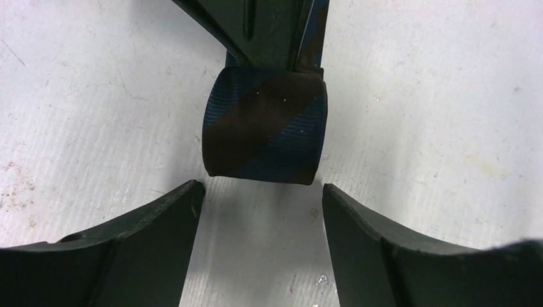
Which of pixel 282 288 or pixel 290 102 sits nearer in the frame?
pixel 290 102

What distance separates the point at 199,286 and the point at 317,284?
66mm

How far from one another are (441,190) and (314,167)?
0.097 m

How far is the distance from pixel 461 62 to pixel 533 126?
5.8cm

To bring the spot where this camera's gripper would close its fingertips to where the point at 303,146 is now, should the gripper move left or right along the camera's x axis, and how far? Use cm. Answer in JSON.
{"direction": "right", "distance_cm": 1.8}

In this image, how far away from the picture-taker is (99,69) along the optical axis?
0.502 ft

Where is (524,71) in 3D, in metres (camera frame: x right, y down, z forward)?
(0.155, -0.052, 0.167)

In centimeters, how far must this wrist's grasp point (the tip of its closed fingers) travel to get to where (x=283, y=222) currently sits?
2.4

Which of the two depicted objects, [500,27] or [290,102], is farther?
[500,27]

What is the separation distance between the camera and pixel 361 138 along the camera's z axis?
16.0 centimetres

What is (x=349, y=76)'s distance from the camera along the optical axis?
0.529ft

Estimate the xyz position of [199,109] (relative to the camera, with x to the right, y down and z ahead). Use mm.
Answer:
(-39, -27, 155)

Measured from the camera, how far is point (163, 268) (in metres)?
0.100

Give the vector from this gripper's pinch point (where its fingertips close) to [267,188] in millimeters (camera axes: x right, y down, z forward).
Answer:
(4, 1, 6)

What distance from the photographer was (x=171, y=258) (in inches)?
4.28

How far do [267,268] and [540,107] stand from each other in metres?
0.191

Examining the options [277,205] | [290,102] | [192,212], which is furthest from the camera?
[277,205]

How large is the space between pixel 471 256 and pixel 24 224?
19.5 cm

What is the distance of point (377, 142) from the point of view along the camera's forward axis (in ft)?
0.526

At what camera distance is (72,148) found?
15.0 centimetres

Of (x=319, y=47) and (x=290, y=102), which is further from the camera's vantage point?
(x=319, y=47)

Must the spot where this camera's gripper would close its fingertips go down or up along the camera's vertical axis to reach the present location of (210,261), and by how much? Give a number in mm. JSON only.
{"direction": "down", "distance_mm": 40}

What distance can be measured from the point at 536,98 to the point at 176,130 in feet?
0.707

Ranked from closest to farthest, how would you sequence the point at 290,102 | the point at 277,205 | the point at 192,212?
the point at 290,102 < the point at 192,212 < the point at 277,205

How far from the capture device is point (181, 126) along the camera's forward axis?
15.4 cm

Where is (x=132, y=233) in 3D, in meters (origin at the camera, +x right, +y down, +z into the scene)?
(-0.039, 0.022, 0.079)

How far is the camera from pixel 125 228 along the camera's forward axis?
0.270ft
